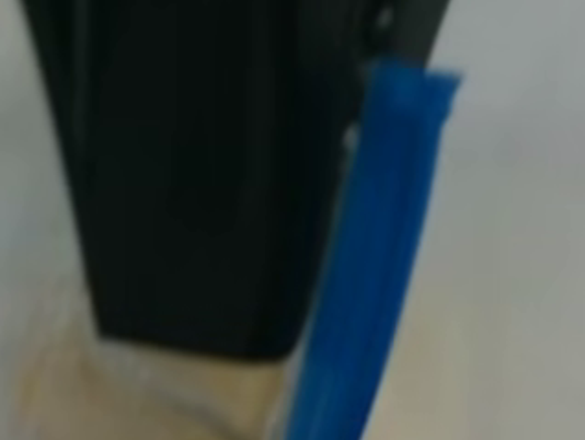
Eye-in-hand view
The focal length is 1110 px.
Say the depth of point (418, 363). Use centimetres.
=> 32.8
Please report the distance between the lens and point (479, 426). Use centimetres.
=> 30.6
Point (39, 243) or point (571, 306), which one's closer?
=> point (571, 306)
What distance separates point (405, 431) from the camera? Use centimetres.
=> 32.0
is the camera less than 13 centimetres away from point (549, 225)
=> no
